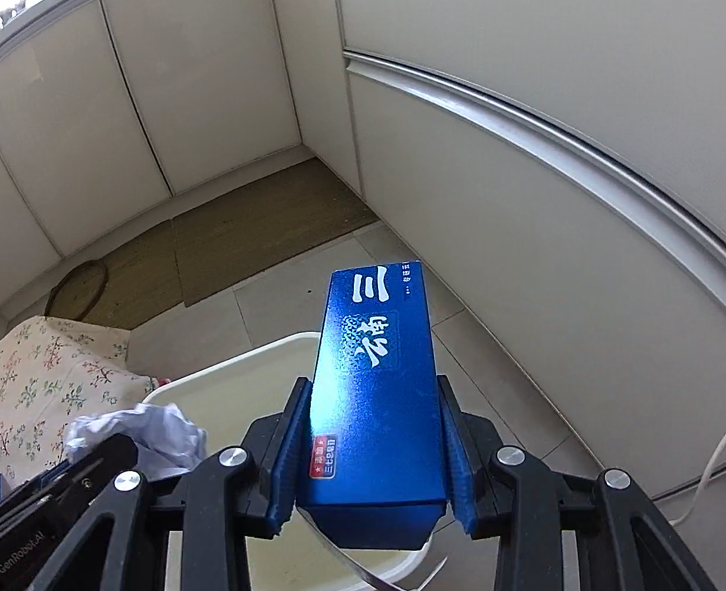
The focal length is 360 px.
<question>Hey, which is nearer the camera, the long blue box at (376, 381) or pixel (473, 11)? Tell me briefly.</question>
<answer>That's the long blue box at (376, 381).</answer>
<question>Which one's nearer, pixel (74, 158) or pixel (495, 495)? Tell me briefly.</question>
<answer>Pixel (495, 495) is closer to the camera.</answer>
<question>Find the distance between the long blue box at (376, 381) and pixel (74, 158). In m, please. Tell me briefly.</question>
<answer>Best guess: 0.999 metres.</answer>
